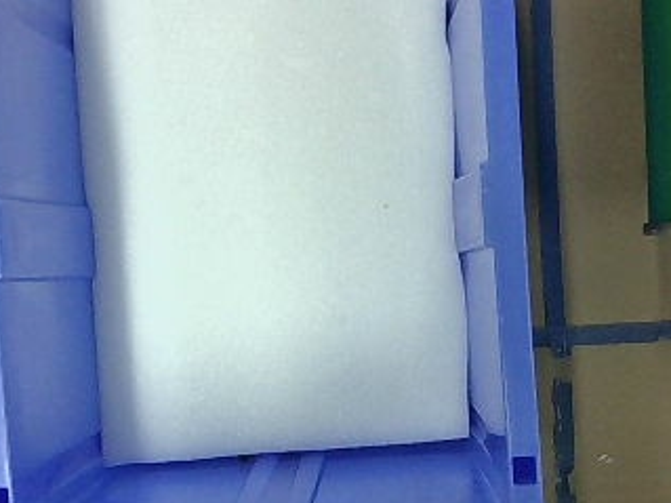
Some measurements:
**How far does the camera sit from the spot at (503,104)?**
approx. 13.5 inches

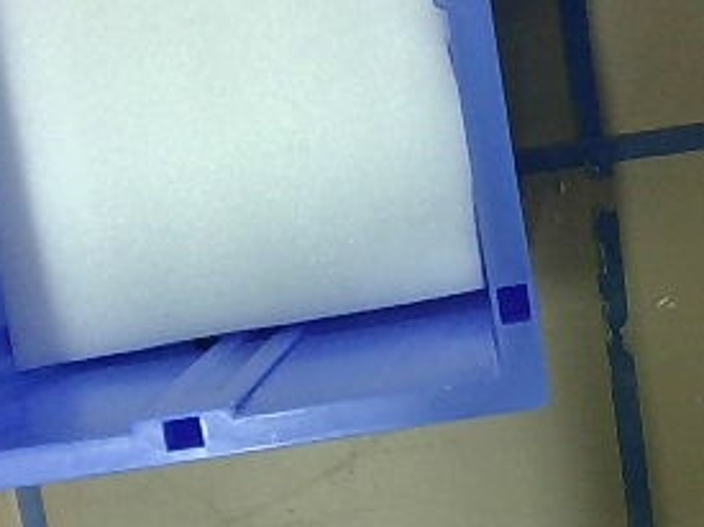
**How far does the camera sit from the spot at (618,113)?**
approx. 17.3 inches

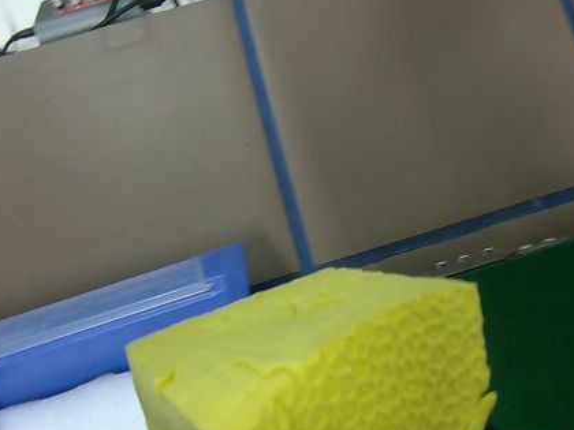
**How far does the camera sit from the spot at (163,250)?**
approx. 17.8 inches

